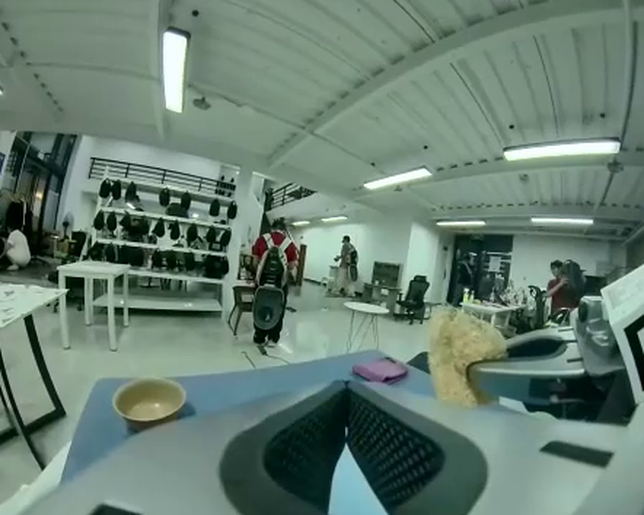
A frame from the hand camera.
(1) Give the depth of the point at column 394, row 104 relative to the camera. (in m)
Solution: 2.02 meters.
(2) The point at column 214, row 304 farther than the sponge at column 461, row 355 by in m?
Solution: 3.04 meters.
(3) For this image, determine the depth of the plate at column 150, row 403. (in m)
Solution: 0.29 meters.
(4) Given the point at column 494, row 92 and the point at column 442, row 286, return the one closer to the camera.
Solution: The point at column 494, row 92.
(5) hey which is further back, the point at column 166, row 369 or the point at column 279, row 194
Solution: The point at column 279, row 194.
(6) the camera and the point at column 369, row 257 less than 2.6 meters apart?
Solution: Nope.
(7) I want to know how far the point at column 279, row 194 is from the plate at column 150, row 403. (in m)
Solution: 6.13 meters.
